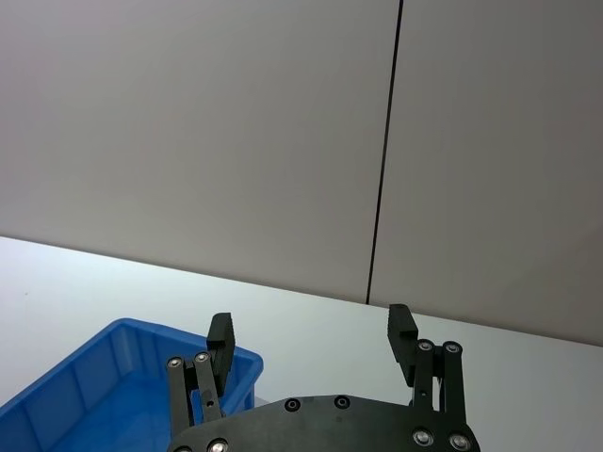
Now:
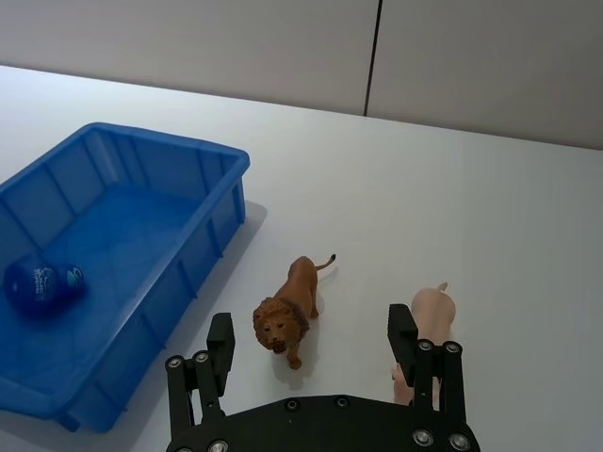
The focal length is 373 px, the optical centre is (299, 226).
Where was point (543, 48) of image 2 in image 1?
[520, 256]
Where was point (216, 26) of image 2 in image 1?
[237, 224]
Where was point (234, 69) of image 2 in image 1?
[250, 257]
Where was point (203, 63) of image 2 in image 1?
[222, 251]
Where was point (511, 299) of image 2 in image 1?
out of view
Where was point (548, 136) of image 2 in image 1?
[543, 328]
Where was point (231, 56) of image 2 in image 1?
[248, 247]
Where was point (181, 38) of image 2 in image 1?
[206, 231]
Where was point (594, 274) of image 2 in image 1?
out of view
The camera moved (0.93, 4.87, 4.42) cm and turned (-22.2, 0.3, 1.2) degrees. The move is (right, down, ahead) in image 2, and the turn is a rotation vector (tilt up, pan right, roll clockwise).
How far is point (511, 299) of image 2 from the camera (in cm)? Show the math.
In image 1: out of view, so can't triangulate
Depth by eye ≈ 30.2 cm
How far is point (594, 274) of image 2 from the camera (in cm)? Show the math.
In image 1: out of view, so can't triangulate
Depth by eye ≈ 31.8 cm
